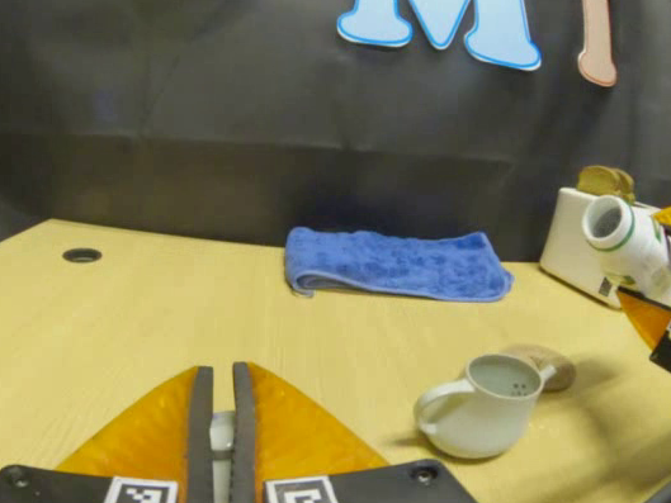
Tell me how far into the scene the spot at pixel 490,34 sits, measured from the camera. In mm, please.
576 mm
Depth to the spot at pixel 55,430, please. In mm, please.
204 mm
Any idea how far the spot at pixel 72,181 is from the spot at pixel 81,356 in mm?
433 mm
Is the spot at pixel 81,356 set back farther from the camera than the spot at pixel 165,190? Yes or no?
no
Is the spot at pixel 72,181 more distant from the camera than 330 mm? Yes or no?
yes
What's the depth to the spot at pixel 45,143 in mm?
508 mm
